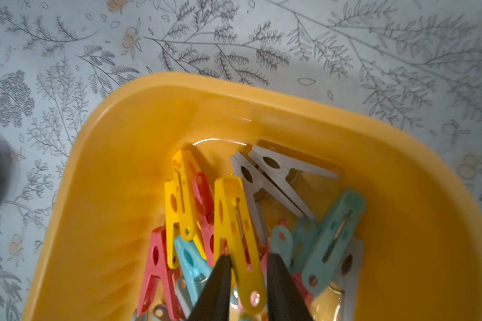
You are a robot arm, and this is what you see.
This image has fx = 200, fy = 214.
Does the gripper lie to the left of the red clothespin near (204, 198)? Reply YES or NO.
NO
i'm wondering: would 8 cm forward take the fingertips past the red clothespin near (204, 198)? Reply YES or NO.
YES
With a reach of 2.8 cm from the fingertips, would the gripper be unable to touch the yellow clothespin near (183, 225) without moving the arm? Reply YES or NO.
YES
